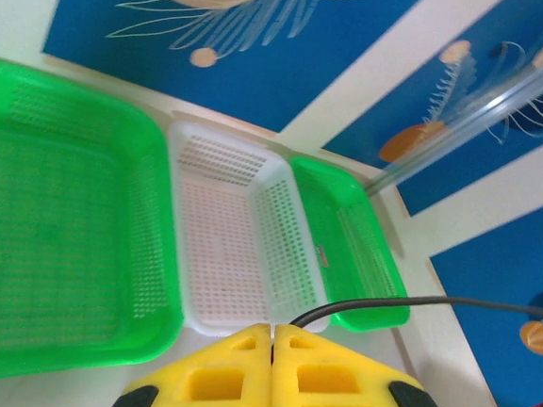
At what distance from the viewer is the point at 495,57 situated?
0.698 m

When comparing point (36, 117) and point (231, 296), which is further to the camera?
point (231, 296)

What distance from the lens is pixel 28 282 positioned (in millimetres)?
436

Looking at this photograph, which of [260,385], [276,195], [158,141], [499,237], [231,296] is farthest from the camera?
[499,237]

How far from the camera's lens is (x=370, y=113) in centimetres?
75.6

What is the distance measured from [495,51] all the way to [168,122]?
0.605 m

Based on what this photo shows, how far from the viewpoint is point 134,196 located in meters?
0.565

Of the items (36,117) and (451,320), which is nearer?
(36,117)

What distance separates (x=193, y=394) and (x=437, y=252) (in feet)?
3.031

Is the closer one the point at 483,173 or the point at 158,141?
the point at 158,141

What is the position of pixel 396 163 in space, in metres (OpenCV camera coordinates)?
(0.324, -0.104, 0.964)

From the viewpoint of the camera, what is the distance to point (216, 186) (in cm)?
72.1

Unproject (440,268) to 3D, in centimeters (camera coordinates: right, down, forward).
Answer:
(40.2, 15.6, 88.0)

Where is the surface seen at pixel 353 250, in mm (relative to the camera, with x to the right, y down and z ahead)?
(196, 112, 893)

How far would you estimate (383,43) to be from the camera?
0.599 meters

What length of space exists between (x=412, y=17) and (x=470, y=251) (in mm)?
530

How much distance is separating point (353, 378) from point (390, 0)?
1.920ft

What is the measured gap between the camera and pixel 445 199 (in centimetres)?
89.3

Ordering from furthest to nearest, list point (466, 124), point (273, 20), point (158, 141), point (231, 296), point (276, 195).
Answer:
point (466, 124) → point (276, 195) → point (231, 296) → point (158, 141) → point (273, 20)

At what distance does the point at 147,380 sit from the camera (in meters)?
0.067

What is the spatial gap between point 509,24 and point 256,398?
779 millimetres

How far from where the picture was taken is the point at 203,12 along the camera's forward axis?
47.5 cm
